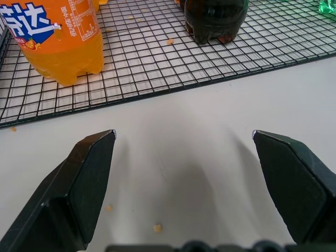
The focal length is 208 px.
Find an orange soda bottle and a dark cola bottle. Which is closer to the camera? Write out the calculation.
Orange soda bottle: pixel (57, 37), depth ≈ 14.6 cm
Dark cola bottle: pixel (213, 21), depth ≈ 19.4 cm
Compare the depths: 14.6 < 19.4
Closer to the camera: orange soda bottle
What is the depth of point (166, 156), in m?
0.139
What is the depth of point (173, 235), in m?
0.106
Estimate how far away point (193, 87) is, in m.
0.181
